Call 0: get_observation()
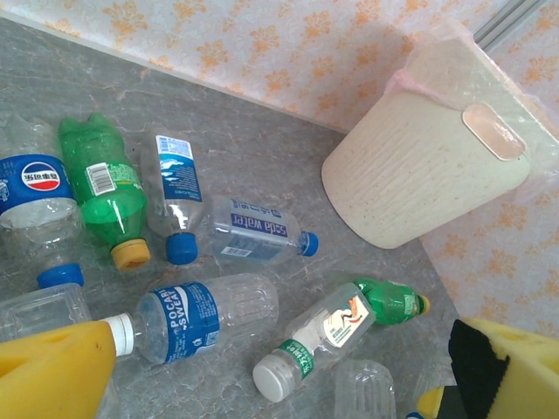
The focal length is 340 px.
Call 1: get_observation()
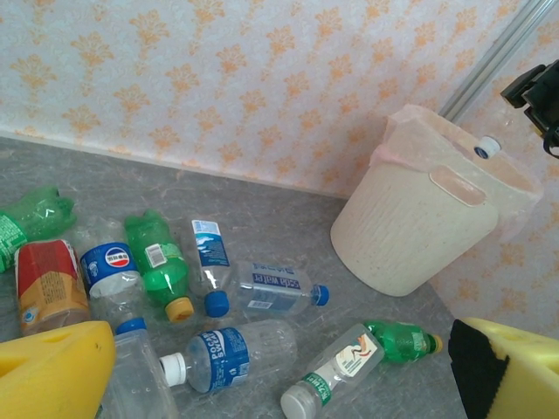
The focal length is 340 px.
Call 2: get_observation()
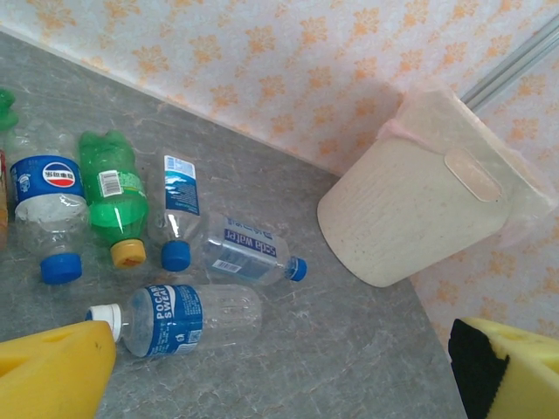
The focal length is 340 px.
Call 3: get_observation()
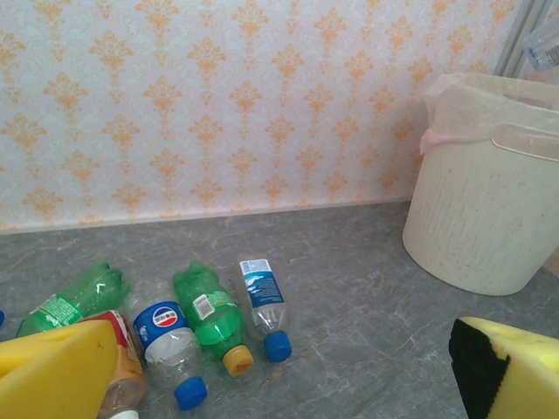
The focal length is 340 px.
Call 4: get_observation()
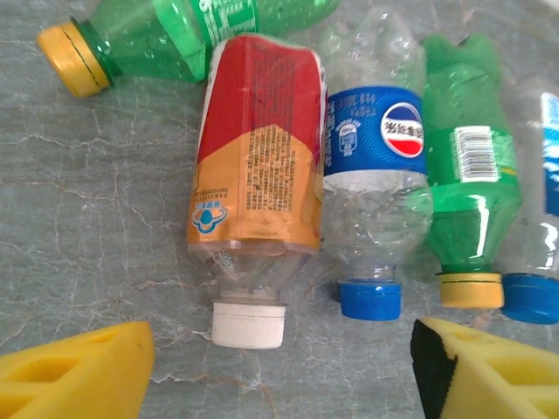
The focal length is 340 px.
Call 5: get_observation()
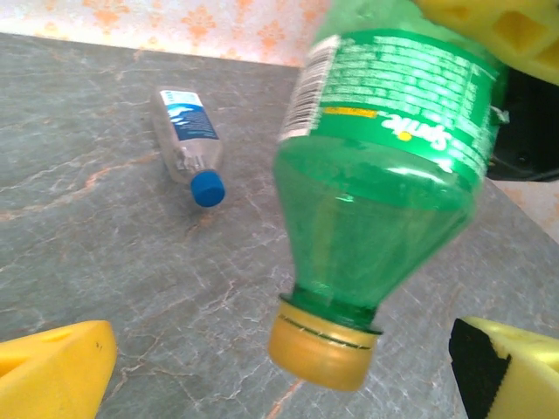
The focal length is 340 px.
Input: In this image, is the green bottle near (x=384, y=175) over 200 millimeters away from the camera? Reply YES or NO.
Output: NO
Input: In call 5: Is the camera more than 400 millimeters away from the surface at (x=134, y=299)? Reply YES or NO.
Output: NO
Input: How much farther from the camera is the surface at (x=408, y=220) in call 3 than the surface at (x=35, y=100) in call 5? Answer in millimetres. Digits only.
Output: 263
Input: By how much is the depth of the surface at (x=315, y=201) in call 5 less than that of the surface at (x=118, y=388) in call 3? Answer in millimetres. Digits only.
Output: 227
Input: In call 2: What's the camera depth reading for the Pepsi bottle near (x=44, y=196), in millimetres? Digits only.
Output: 296
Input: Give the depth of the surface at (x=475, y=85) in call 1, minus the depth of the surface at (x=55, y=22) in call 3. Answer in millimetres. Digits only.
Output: 322
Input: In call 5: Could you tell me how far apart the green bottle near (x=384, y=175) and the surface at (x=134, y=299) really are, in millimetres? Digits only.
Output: 237
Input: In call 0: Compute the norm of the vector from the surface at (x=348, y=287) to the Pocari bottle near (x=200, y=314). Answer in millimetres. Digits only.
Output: 201
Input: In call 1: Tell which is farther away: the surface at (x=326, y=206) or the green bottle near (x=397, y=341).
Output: surface at (x=326, y=206)
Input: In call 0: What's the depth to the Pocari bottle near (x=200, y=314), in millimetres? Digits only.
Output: 283
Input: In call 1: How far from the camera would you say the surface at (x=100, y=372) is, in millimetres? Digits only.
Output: 89
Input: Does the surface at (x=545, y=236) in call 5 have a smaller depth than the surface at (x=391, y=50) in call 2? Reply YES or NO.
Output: YES
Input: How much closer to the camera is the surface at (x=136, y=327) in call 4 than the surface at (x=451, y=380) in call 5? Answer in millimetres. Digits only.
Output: 223
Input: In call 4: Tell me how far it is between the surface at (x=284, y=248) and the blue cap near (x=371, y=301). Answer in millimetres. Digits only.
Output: 58
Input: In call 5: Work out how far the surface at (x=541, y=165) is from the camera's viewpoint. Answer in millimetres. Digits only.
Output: 137
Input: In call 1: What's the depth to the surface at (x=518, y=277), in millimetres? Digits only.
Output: 700
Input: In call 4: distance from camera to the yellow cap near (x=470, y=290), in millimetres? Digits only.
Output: 174
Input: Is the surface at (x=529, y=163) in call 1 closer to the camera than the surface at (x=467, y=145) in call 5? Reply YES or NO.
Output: NO
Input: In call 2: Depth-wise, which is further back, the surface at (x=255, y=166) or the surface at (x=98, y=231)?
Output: surface at (x=255, y=166)
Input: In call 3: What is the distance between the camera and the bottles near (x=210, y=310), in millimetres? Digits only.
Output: 398
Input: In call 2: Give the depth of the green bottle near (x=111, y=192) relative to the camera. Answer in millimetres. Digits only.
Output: 336
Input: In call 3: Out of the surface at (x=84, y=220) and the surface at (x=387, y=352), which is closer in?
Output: surface at (x=387, y=352)
